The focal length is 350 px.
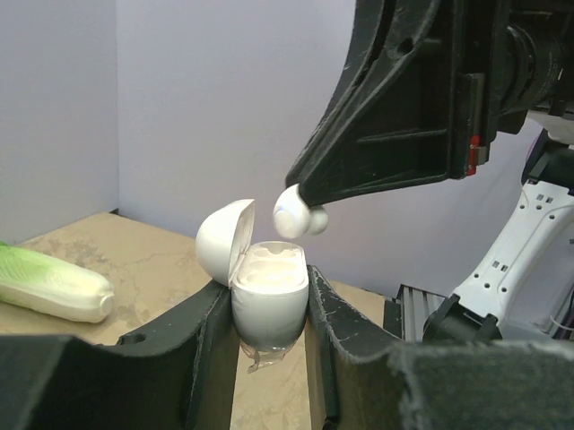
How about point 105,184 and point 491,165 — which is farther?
point 105,184

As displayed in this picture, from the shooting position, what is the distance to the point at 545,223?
0.426m

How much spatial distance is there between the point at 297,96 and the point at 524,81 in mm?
547

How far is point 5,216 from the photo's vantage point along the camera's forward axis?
0.633 m

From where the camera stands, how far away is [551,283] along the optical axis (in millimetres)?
666

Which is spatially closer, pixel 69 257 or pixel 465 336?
pixel 465 336

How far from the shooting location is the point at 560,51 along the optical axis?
211 mm

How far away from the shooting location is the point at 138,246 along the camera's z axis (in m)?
0.735

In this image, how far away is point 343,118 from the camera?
15.2cm

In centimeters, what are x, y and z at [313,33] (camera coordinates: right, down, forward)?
(3.9, -34.7, 65.3)

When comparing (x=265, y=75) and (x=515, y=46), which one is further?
(x=265, y=75)

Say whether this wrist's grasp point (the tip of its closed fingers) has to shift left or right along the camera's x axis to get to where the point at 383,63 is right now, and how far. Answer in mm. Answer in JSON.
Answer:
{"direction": "right", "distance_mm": 48}

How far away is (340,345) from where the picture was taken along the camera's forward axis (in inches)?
2.75

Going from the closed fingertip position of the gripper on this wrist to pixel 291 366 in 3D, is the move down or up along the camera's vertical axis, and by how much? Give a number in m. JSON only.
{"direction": "down", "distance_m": 0.191}

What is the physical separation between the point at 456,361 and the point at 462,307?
0.457 meters

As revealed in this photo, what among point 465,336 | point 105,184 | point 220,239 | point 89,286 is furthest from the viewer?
point 105,184

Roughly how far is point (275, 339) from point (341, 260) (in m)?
0.695

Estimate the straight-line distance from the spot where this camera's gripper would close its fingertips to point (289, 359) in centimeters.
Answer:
41.0

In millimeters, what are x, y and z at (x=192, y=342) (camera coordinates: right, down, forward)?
(-21, 26, 73)

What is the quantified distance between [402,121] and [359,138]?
0.028m

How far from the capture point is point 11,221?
2.117ft

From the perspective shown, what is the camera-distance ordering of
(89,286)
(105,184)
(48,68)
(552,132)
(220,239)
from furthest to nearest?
(105,184)
(48,68)
(89,286)
(552,132)
(220,239)

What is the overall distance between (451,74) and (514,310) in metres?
0.711

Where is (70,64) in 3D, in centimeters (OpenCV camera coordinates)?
(-43.5, -29.9, 67.6)

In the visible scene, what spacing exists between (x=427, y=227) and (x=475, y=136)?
578mm

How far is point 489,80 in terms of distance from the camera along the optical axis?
159 mm

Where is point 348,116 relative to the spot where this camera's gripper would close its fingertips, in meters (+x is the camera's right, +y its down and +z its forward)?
(0.032, -0.068, 0.003)
